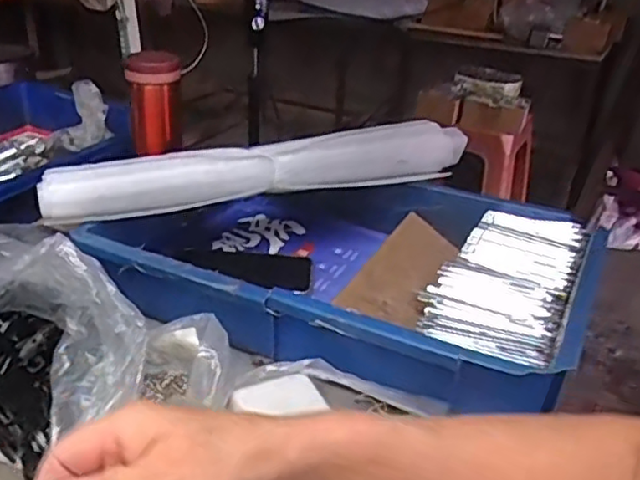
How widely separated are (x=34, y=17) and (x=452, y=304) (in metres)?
2.569

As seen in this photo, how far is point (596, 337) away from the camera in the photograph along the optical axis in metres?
1.572

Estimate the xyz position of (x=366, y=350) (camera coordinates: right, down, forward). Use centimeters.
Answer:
(3.4, 8.0, 46.5)

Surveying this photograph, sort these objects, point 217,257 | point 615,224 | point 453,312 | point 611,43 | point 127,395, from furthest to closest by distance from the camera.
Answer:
point 615,224
point 611,43
point 217,257
point 453,312
point 127,395

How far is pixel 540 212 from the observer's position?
2.061 feet

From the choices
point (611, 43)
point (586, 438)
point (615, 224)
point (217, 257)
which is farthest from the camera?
point (615, 224)

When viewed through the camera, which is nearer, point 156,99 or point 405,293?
point 405,293

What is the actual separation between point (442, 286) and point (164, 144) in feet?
1.172

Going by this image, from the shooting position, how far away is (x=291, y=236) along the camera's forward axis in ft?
2.369

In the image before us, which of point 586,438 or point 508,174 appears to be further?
point 508,174

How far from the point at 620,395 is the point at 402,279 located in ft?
3.445

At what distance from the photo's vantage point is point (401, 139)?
65.8cm

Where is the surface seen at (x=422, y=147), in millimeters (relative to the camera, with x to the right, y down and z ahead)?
(105, -95, 666)

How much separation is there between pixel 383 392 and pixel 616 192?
162.8 cm

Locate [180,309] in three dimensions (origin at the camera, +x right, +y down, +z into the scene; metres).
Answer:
(-0.119, 0.060, 0.543)

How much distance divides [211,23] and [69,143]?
1.577 metres

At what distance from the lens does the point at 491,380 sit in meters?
0.432

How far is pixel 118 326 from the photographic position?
43.6cm

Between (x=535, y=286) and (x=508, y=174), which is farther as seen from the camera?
(x=508, y=174)

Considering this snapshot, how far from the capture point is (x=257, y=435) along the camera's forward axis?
0.930ft

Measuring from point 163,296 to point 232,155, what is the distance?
0.157 m

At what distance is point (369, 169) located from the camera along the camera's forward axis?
650 mm

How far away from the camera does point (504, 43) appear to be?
5.479 ft
